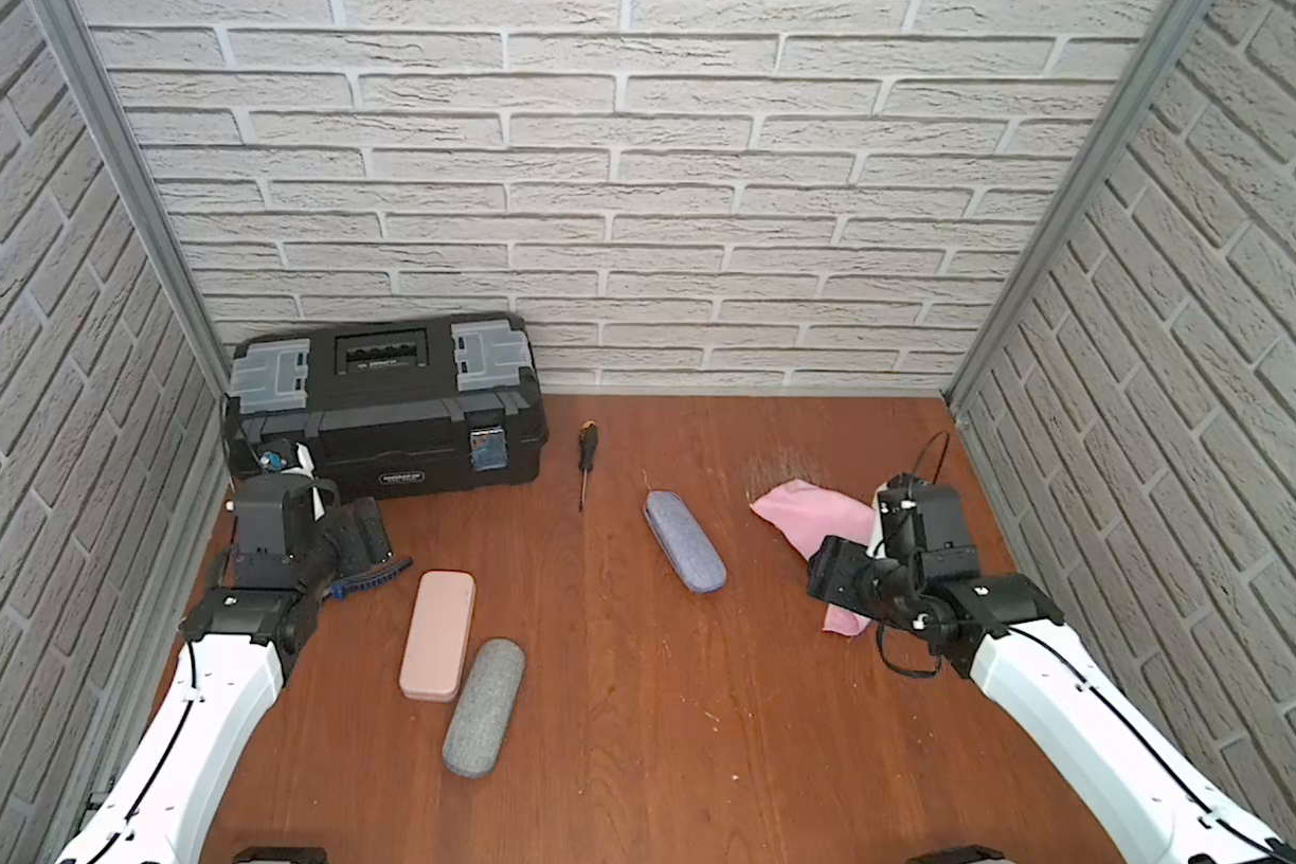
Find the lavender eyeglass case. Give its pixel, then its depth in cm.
(669, 519), 103.7 cm
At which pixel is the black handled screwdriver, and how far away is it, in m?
(587, 434), 1.148 m
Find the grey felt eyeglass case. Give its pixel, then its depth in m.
(474, 741), 0.844 m
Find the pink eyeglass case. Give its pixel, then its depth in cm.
(438, 647), 92.4 cm
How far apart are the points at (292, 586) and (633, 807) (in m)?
0.46
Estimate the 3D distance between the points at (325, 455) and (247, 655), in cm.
46.2
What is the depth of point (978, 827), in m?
0.83
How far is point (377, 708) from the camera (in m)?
0.91
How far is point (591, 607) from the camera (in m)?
0.99
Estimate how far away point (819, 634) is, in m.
0.97
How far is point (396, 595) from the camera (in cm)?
100.1
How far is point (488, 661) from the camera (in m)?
0.91
